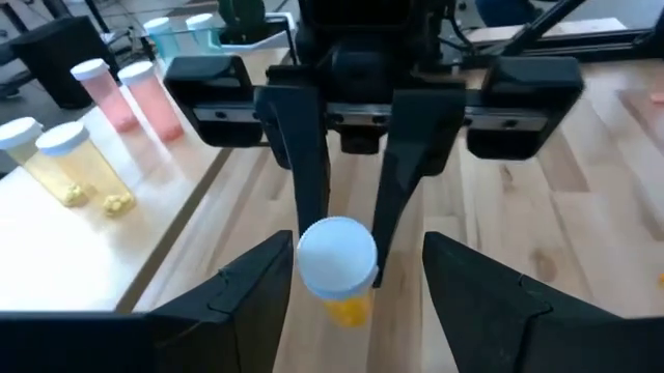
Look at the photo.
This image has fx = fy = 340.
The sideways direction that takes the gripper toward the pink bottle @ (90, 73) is left.
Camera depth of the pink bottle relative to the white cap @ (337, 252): farther.
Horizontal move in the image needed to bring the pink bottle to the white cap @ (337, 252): right.
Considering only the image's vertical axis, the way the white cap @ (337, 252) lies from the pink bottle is down.
